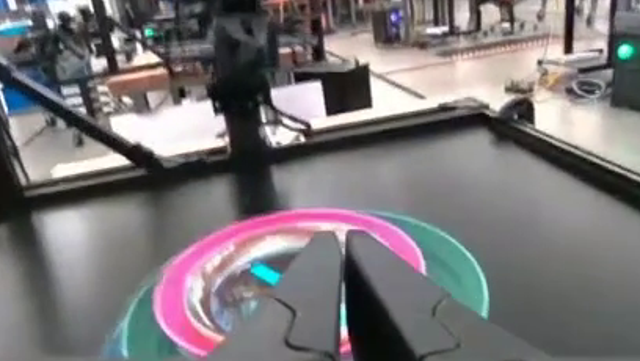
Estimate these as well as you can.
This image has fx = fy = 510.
Between the surface at (206, 41) and the surface at (135, 283), the nearer to the camera turns out to be the surface at (135, 283).
The z-distance from the camera to the surface at (402, 19) is 4.883 m.
Of the surface at (305, 98) and the surface at (283, 314), the camera is closer to the surface at (283, 314).
Measured point to point, the surface at (402, 19) and the surface at (135, 283) are 4.786 m apart.
Looking through the camera, the surface at (526, 76) is about 3.640 m away.
The camera's distance to the surface at (374, 319) comes out to 0.082 m.
